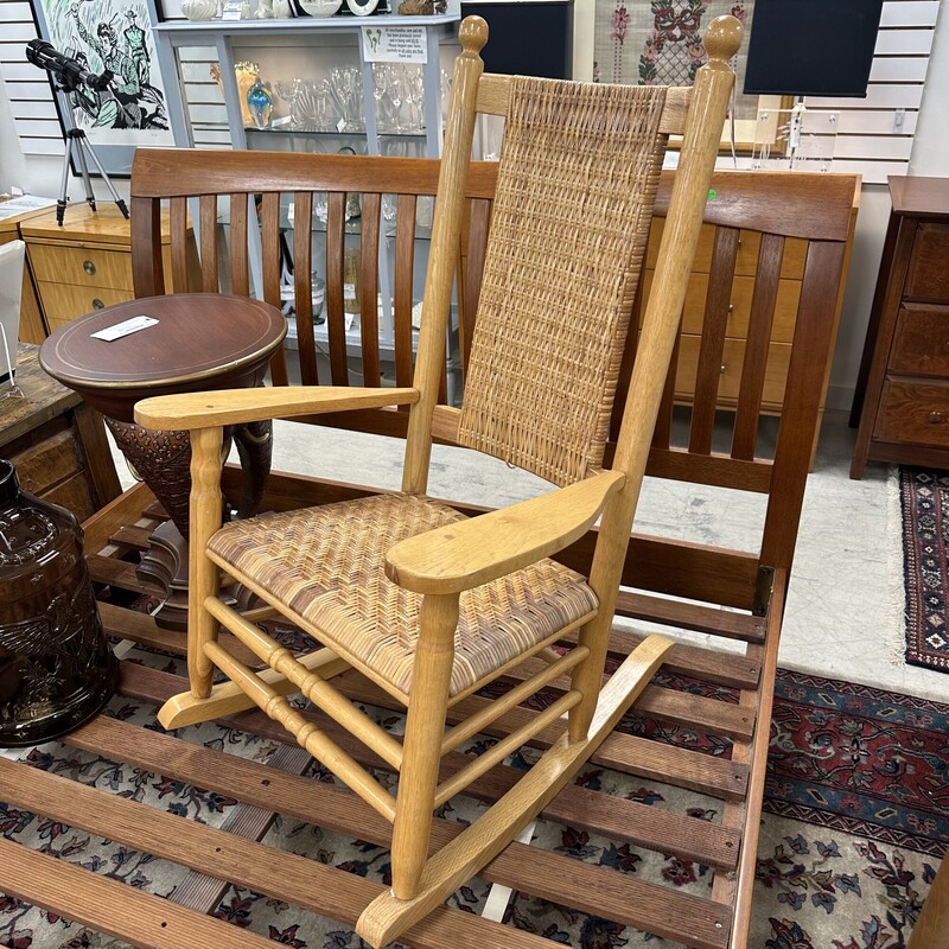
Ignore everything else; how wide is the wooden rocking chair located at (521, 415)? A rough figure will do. roughly 0.6 metres
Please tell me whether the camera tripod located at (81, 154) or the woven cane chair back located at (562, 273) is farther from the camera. the camera tripod
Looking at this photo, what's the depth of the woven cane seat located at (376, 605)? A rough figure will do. roughly 1.6 metres
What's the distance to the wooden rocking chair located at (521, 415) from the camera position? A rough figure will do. roughly 1.8 metres
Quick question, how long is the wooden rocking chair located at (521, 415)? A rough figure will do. roughly 1.3 metres
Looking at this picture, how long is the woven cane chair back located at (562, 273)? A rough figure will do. roughly 0.5 metres
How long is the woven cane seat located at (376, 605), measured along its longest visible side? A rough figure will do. roughly 0.5 metres
